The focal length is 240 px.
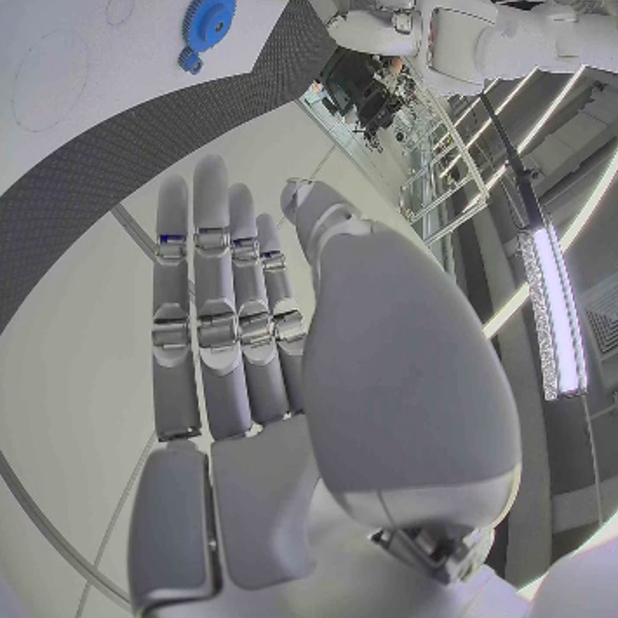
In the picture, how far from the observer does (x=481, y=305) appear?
5.727 ft

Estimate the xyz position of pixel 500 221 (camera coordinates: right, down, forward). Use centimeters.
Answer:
(196.9, -67.1, 181.4)

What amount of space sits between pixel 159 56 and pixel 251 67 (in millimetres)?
198

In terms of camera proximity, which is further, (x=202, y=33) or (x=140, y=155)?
(x=140, y=155)

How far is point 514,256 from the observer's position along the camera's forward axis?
1600 millimetres

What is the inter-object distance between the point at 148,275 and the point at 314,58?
92.2 centimetres

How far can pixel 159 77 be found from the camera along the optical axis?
0.16 m

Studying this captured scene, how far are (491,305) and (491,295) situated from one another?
0.08 meters

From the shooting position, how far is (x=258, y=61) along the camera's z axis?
0.950 feet

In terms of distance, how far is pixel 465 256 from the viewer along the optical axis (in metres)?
2.04

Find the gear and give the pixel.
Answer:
(208, 18)

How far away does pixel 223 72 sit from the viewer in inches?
9.65

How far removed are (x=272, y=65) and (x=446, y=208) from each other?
8.493 feet

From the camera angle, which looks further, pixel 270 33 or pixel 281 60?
pixel 281 60

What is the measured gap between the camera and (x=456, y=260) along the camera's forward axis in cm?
211.1

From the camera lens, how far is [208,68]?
0.700 ft

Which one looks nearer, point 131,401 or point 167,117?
point 167,117

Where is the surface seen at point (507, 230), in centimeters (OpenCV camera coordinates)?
(196.3, -57.2, 172.3)
